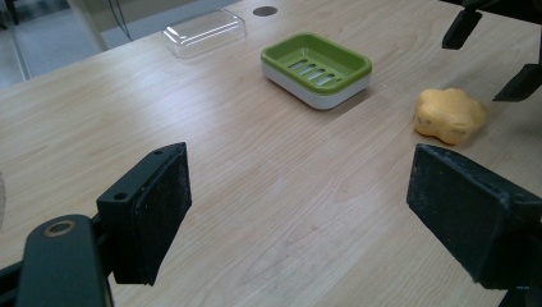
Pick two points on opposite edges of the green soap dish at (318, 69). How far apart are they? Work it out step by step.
Real span ≈ 14.0 cm
Edges: (264, 48), (359, 90)
Span in the image = √((359 - 264)² + (90 - 48)²) = 104 px
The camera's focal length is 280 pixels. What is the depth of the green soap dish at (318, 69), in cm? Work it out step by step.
Distance from the camera = focal length × real span / span in the image = 280 × 14.0 / 104 = 37.7 cm
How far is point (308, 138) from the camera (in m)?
0.31
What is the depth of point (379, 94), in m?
0.35
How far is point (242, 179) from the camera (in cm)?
27.9
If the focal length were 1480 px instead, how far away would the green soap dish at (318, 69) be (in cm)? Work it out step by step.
Distance from the camera = focal length × real span / span in the image = 1480 × 14.0 / 104 = 199.2 cm
